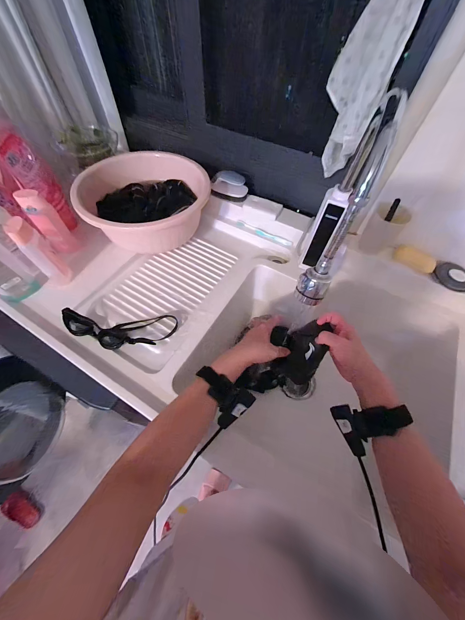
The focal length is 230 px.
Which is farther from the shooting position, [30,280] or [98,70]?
[98,70]

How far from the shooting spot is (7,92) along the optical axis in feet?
1.82

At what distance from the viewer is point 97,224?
53.9 cm

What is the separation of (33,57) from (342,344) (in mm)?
978

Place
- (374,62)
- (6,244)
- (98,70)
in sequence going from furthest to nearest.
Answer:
(98,70), (6,244), (374,62)

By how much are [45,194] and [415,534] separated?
91.5cm

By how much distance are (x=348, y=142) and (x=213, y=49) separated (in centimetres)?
40.8

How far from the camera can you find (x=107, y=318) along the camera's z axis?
20.78 inches

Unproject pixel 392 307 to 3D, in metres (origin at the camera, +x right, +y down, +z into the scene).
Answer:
(0.428, -0.008, 0.619)

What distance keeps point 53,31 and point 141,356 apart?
0.87 metres

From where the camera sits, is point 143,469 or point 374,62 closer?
point 143,469

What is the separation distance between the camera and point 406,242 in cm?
55.5

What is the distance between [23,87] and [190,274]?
622mm

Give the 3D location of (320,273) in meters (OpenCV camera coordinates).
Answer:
(0.139, -0.058, 0.365)

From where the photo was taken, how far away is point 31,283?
0.55m

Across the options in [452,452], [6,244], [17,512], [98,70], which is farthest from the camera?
[17,512]

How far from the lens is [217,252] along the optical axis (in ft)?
2.22

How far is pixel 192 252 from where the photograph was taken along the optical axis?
672 millimetres

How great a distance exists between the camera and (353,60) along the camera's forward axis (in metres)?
0.40

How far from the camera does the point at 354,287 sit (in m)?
0.65

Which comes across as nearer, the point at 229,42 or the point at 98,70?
the point at 229,42

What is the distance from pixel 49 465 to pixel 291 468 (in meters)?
1.20

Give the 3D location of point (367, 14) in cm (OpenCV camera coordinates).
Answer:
(21.1, -46.3, 36.1)
